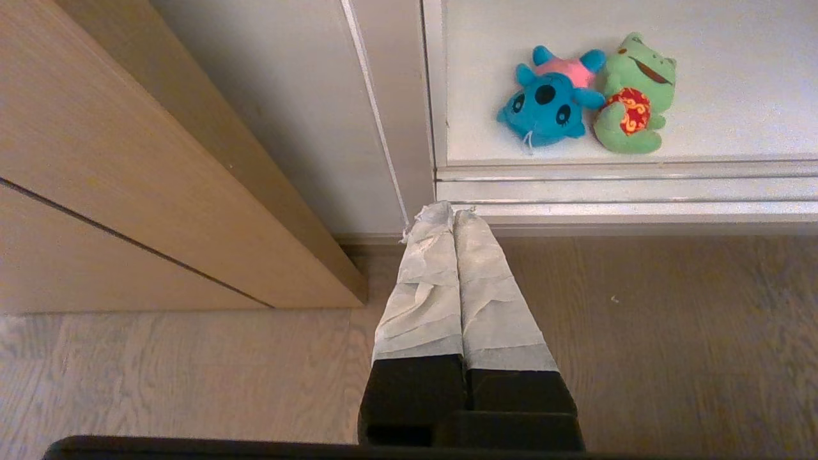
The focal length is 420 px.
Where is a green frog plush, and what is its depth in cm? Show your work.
Position in the image: (637, 75)
Opposite edges: (627, 153), (642, 41)
Span in pixels = sqrt((642 - 627)^2 + (153 - 41)^2) = 113 px
True span ≈ 18.7 cm
Depth = focal length * true span / span in pixels = 420 * 18.7 / 113 = 69.5 cm
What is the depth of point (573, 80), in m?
0.696
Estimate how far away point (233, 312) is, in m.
0.757
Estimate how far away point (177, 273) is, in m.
0.508
